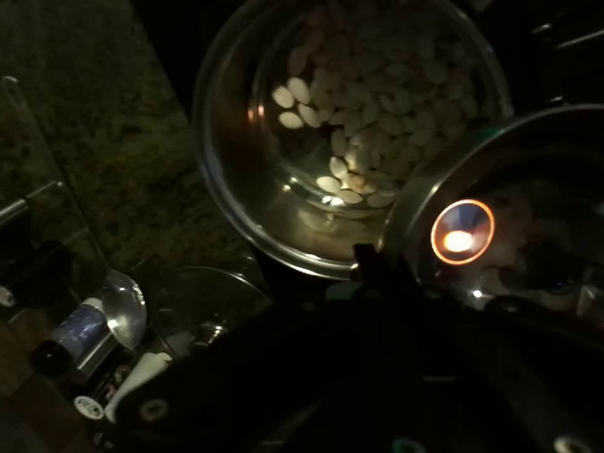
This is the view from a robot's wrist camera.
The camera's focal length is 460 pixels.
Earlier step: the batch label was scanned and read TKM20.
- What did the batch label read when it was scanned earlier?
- The batch label read TKM20.
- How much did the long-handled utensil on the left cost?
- Can't tell from the photo.
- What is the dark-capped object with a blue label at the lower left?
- It looks like a small bottle.
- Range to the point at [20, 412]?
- 58.2 cm, roughly.
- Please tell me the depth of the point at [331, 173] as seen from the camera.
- 37.0 cm, roughly.
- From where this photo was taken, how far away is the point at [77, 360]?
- The camera is 55.8 cm from the point at [77, 360].
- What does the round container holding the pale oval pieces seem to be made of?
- It seems to be made of shiny metal.
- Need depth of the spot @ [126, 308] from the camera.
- 57.8 cm.
